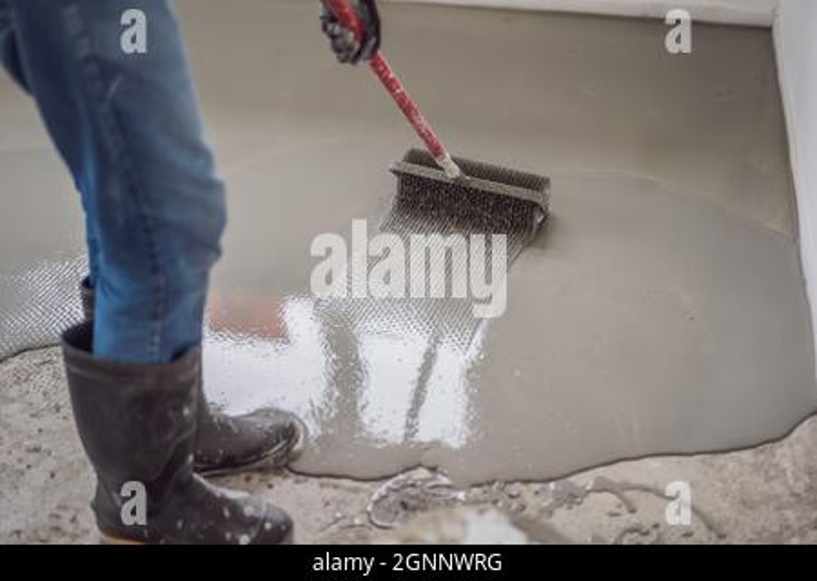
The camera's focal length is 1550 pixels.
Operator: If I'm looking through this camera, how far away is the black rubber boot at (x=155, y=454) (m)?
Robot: 2.136 m
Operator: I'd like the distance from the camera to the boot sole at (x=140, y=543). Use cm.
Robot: 221.6 cm
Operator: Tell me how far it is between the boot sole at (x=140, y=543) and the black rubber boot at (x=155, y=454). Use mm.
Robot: 161 mm
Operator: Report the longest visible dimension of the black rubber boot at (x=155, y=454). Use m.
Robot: 0.363 m
